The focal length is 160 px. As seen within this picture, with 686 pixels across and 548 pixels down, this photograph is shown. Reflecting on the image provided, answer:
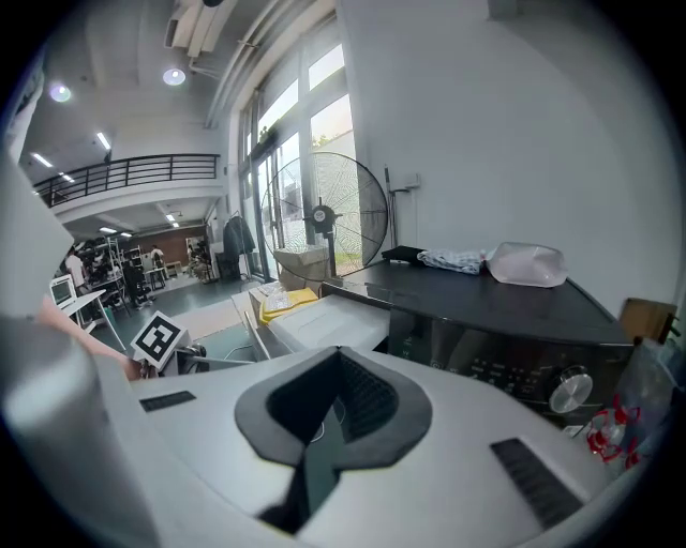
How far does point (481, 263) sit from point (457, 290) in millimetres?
184

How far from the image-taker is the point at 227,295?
8.866 feet

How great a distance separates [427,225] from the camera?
843 mm

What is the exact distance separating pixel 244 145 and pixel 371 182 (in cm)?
421.5

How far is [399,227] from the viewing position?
95.7 cm

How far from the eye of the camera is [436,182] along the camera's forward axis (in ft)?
2.445

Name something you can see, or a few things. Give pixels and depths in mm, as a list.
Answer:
- drawer (321, 320): 302 mm

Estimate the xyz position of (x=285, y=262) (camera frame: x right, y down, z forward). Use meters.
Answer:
(-0.514, -0.057, 1.487)

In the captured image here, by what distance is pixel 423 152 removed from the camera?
73.6cm

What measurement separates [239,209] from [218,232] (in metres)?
1.389

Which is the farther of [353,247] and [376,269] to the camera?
[353,247]

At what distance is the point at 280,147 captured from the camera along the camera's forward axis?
2158mm

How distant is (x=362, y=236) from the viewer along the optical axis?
1115 millimetres

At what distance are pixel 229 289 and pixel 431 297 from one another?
12.391 feet

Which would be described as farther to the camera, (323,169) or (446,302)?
(323,169)

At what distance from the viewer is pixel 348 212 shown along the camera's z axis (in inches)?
43.31

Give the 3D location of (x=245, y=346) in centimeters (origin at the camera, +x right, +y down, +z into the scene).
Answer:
(-91.3, 75.5, 135.9)

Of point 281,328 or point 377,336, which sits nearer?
point 377,336
